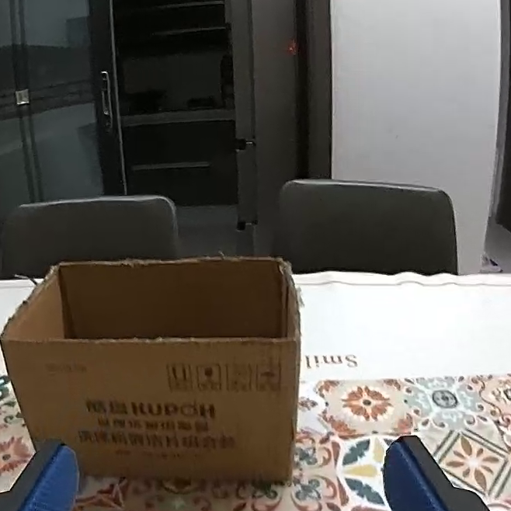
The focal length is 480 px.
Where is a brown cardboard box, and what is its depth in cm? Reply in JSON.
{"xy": [158, 369], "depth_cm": 33.8}
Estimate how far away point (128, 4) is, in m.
2.885
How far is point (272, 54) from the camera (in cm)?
150.9
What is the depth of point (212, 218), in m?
3.342
